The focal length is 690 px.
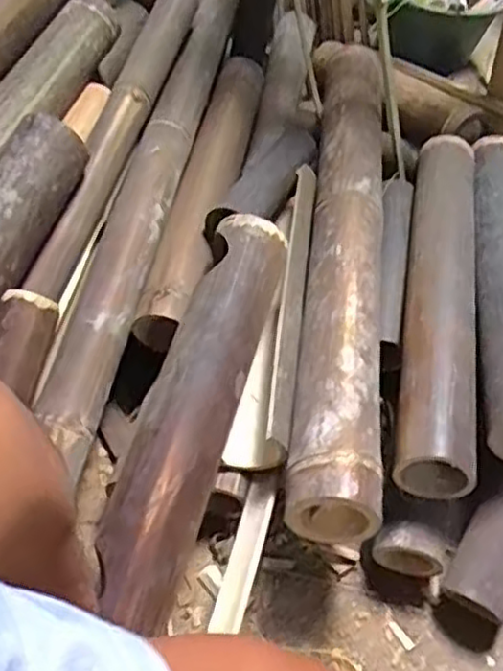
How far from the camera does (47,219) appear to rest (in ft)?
2.377

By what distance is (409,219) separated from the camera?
2.902ft

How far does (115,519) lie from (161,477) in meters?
0.050

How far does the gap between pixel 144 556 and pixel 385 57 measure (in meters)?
0.711

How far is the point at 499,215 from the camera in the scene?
832mm

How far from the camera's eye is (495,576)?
64.4 centimetres

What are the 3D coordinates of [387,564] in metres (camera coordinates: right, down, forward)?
(0.131, 0.219, 0.672)

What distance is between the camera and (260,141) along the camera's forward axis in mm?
956

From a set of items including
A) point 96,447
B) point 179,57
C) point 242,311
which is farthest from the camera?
point 179,57

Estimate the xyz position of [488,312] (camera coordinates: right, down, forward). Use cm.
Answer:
(25.8, -2.5, 74.7)

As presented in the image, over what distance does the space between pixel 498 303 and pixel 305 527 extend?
0.318 m

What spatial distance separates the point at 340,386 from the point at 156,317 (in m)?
0.212

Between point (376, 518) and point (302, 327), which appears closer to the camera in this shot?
point (376, 518)

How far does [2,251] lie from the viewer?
0.672 m

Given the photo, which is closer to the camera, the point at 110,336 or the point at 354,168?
the point at 110,336

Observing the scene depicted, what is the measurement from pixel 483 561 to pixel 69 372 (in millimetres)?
434

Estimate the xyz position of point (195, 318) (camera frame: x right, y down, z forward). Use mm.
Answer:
(-54, -17, 681)

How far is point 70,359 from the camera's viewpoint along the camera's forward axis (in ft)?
2.295

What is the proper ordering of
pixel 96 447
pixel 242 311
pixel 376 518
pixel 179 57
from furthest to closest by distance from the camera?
pixel 179 57 → pixel 96 447 → pixel 242 311 → pixel 376 518

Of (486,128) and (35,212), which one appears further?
(486,128)

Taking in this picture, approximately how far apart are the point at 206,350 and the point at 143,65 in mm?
423

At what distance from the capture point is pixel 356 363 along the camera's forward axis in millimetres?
669

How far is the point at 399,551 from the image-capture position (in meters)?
0.666
